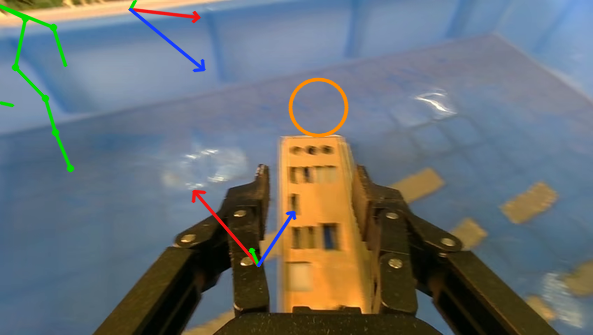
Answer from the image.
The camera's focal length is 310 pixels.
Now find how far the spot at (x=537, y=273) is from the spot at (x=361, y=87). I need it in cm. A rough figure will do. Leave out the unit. 19
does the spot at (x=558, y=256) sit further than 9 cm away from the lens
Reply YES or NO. YES.
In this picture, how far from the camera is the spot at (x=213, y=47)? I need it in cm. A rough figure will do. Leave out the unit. 25
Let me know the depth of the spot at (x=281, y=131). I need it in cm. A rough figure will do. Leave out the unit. 24
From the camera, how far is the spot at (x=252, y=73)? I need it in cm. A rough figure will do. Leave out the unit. 28
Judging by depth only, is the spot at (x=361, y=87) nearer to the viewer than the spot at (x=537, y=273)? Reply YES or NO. NO.
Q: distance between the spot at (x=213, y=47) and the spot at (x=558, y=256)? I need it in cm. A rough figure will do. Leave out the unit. 28
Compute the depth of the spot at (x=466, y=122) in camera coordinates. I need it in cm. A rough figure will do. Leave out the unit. 26
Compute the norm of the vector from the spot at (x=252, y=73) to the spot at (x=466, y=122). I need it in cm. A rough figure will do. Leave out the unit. 19
